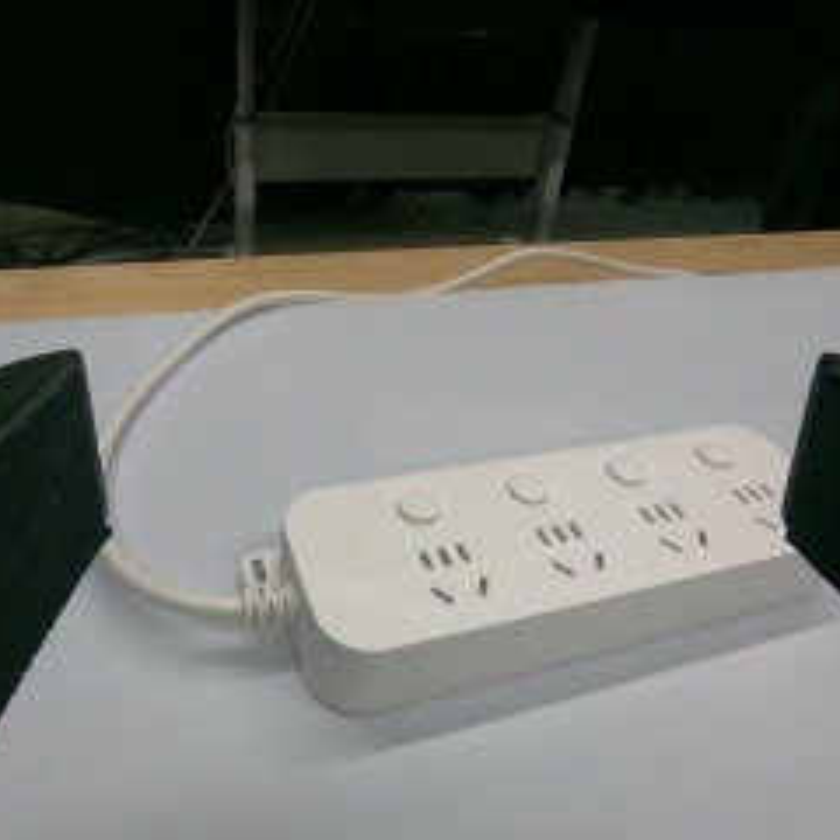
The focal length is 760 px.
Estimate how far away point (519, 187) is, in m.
2.659
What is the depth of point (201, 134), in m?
1.989
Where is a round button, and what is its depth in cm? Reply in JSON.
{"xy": [418, 505], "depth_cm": 26.0}
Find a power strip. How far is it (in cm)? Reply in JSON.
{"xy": [477, 572], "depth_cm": 24.1}
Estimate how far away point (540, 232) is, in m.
2.057
